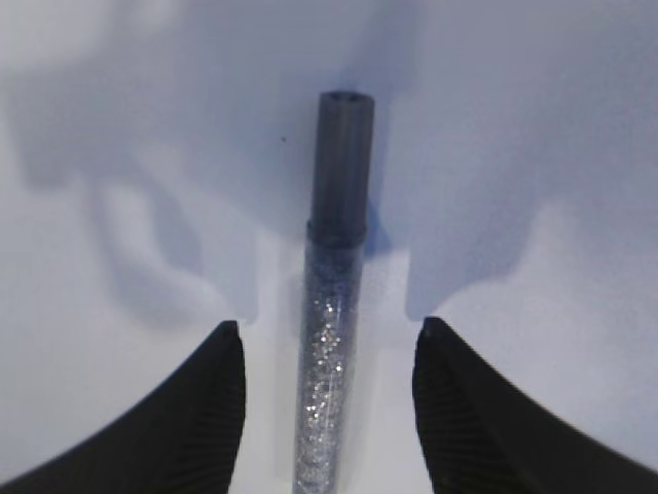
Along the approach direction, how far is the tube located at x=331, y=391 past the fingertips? 0.7 centimetres
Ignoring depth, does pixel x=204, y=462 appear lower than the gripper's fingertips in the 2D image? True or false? true
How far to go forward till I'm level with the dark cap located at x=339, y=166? 0.5 centimetres
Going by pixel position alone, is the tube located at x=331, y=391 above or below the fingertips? below
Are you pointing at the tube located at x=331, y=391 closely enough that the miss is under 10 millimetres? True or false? false
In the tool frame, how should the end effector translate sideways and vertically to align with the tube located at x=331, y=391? right 0.1 centimetres; down 2.4 centimetres
